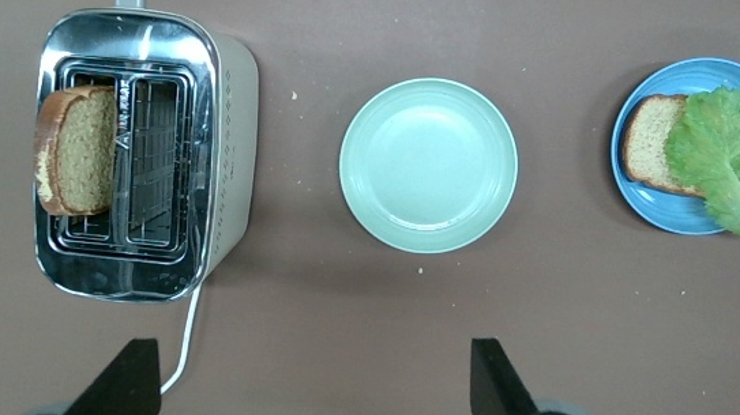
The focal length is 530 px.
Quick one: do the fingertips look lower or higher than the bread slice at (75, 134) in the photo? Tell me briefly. In the photo, the fingertips appear lower than the bread slice at (75, 134).
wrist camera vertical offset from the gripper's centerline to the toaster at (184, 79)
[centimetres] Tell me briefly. 9.6 centimetres up.
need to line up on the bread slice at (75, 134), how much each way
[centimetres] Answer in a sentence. Jog 20.6 centimetres to the left and 5.3 centimetres up.
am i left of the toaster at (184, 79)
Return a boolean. false
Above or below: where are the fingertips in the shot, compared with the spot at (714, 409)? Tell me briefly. The fingertips appear above the spot at (714, 409) in the shot.
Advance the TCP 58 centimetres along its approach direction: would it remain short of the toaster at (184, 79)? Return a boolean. false
